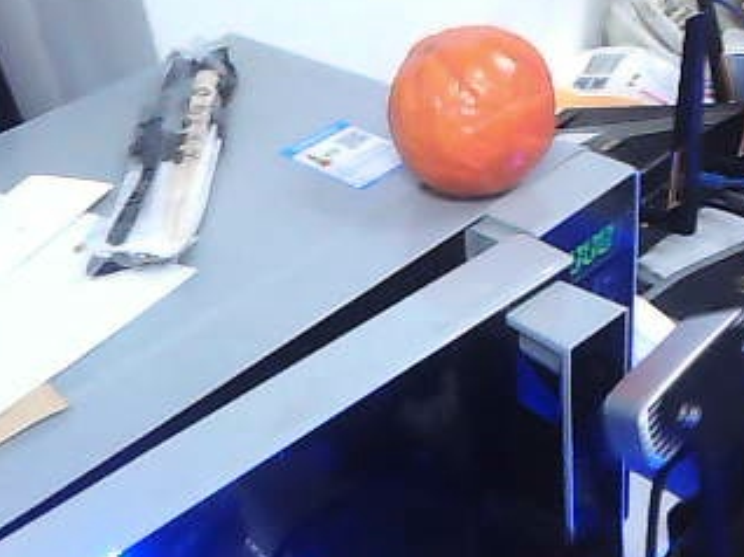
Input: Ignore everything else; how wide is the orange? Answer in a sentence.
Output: My estimate is 7.5 cm.
